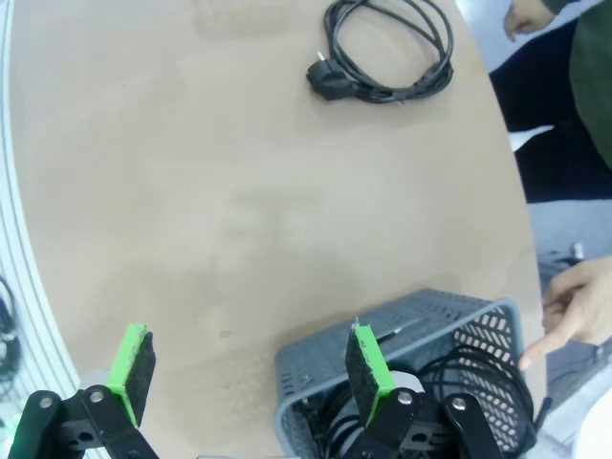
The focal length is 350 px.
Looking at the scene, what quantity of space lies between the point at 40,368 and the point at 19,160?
14.24 inches

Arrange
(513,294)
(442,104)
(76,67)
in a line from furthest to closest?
(513,294) → (442,104) → (76,67)

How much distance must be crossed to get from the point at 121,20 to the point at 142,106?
122 mm

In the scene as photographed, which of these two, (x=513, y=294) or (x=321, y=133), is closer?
(x=321, y=133)

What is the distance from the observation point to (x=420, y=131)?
37.5 cm

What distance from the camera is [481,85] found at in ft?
1.282

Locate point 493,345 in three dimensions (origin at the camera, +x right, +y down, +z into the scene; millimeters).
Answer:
(186, 106, 301)

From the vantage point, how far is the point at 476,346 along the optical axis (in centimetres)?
33.0

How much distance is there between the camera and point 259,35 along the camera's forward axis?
338mm

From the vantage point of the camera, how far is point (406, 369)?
36.4cm

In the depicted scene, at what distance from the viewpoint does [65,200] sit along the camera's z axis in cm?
30.6

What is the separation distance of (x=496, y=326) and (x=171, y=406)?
0.347 meters

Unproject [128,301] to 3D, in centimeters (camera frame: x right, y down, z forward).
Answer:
(-18.3, 6.5, 32.3)

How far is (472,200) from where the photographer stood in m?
0.390

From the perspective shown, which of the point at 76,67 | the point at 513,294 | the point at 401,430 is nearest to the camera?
the point at 401,430

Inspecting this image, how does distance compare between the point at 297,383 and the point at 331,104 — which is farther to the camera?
the point at 331,104

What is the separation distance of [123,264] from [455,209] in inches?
14.68

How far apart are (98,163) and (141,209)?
0.070 meters

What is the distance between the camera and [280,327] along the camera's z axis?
35.4 centimetres

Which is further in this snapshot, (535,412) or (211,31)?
(535,412)

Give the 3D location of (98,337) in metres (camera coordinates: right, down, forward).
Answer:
(-0.223, 0.105, 0.317)

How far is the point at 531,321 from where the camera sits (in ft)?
1.355

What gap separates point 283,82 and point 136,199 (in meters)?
0.195
